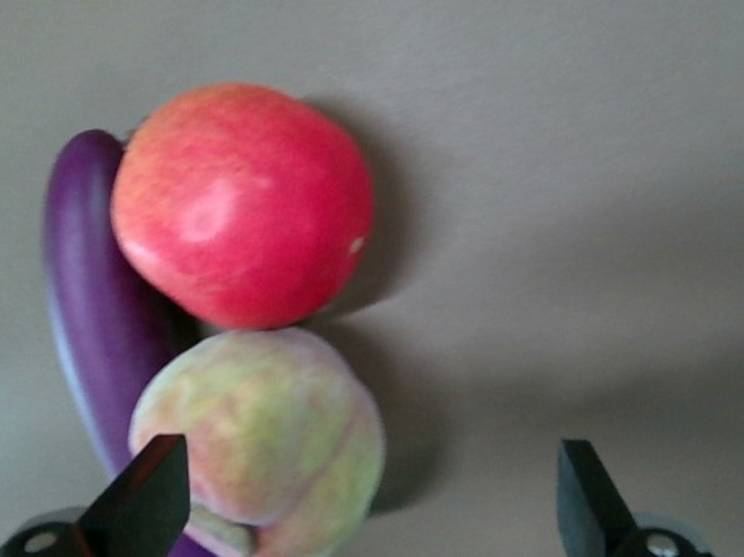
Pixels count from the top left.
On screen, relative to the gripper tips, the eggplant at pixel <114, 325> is higher.
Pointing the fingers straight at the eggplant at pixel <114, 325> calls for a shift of 9.7 centimetres to the left and 1.7 centimetres up.
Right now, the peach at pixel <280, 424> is 3.6 centimetres from the gripper tips.
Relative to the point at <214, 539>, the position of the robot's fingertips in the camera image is higher.
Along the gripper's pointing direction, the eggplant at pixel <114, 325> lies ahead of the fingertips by 6.1 centimetres.
